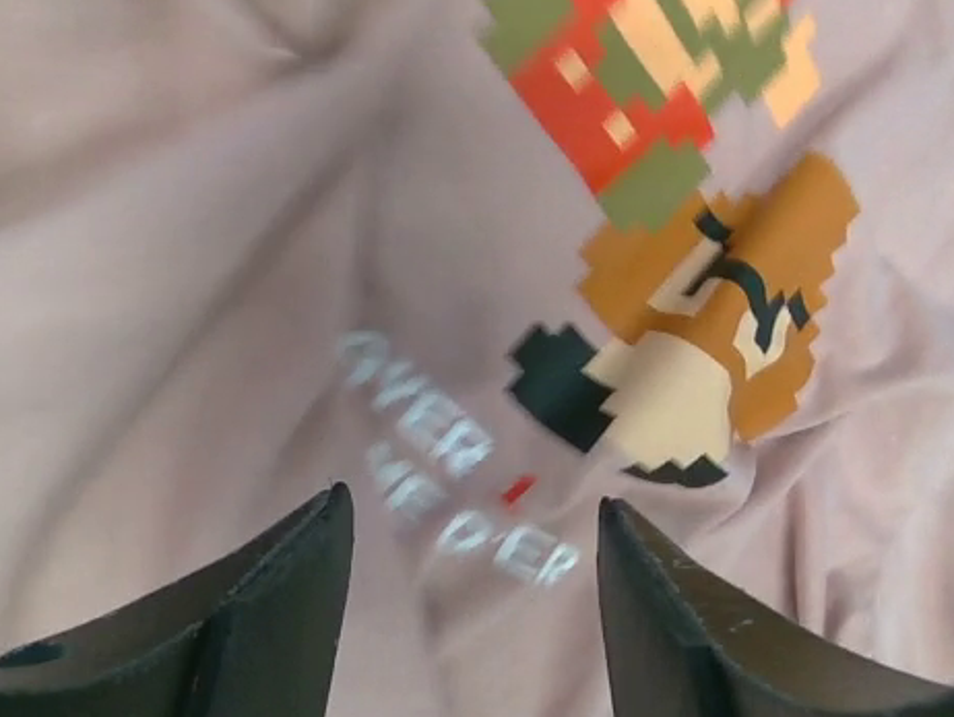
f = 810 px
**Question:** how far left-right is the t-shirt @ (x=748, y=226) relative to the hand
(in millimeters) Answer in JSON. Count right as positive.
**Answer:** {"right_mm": 75}

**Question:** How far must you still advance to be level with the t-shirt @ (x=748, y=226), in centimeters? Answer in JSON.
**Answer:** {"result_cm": 11.2}

